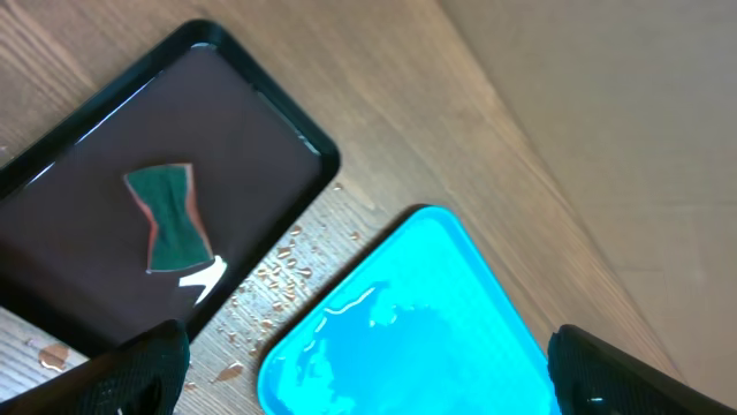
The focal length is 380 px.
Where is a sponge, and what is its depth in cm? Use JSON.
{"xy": [159, 183], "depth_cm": 31.4}
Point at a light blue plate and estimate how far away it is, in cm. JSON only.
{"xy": [412, 344], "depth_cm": 45.9}
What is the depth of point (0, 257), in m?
0.29
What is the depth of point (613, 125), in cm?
46.2
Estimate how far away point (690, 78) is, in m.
0.37
